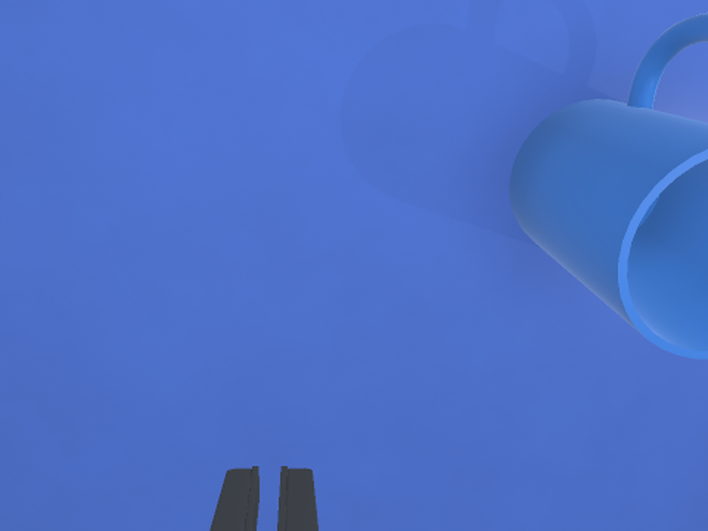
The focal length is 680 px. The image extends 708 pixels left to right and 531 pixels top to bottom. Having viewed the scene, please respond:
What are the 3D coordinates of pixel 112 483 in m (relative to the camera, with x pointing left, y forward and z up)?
(0.128, 0.356, -0.115)

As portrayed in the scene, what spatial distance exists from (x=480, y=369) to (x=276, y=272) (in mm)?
117

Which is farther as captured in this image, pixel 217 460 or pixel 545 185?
pixel 217 460

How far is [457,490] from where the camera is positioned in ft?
1.25

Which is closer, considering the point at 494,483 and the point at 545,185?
the point at 545,185

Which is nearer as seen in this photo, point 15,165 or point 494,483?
point 15,165

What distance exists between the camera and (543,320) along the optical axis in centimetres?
35.0

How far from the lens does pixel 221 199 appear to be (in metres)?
0.31

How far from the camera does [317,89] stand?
29.9 centimetres

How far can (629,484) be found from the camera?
0.39m

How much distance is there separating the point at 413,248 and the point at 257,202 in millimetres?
78

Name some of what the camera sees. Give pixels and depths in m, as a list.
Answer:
- mug (695, 229): 0.299 m

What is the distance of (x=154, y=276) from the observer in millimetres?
320

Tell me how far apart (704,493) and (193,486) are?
28.6 cm

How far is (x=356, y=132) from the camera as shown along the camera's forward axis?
308 mm

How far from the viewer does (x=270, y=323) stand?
1.098 feet

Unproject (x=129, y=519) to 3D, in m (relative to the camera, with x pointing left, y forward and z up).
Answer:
(0.122, 0.365, -0.138)

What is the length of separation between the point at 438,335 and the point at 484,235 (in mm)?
56
